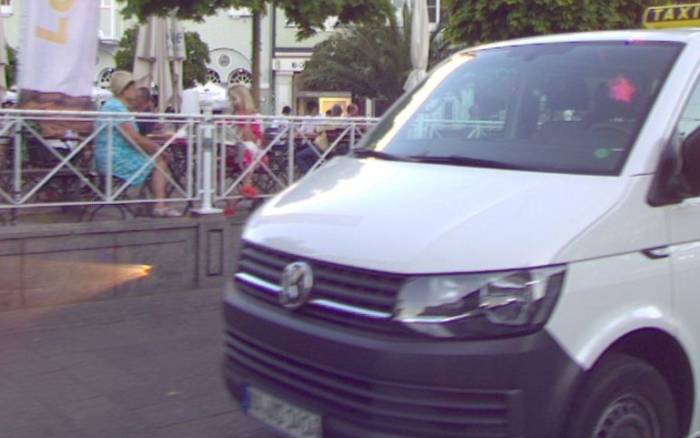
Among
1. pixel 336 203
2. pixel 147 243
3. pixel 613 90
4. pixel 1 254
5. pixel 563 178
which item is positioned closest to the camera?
pixel 563 178

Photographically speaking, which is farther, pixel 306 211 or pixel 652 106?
pixel 306 211

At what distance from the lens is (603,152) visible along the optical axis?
3.30 m

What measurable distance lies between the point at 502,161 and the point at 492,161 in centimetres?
4

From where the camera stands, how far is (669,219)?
3.34m

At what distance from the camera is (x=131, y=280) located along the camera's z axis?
7.27 m

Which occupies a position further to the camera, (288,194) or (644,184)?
(288,194)

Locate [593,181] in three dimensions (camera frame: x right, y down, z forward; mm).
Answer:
(876, -133, 3224)

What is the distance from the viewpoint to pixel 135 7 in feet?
27.6

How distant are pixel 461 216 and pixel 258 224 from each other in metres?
1.01

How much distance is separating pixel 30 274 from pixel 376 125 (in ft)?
11.2

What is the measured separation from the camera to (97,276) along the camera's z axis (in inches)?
279

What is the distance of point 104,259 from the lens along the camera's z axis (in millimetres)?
7094

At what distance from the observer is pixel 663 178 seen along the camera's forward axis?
3290 millimetres

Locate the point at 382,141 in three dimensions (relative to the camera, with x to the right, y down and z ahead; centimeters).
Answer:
(15, -36, 427)

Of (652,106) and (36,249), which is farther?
(36,249)

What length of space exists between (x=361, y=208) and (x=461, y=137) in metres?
0.71

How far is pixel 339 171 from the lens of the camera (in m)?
3.94

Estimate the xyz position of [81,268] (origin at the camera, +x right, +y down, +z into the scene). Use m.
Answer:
(-2.05, 0.35, 7.01)

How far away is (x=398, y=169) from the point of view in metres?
3.72

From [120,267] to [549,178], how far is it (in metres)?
4.68

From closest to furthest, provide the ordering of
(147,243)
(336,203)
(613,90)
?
(336,203)
(613,90)
(147,243)

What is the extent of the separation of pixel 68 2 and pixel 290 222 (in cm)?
421
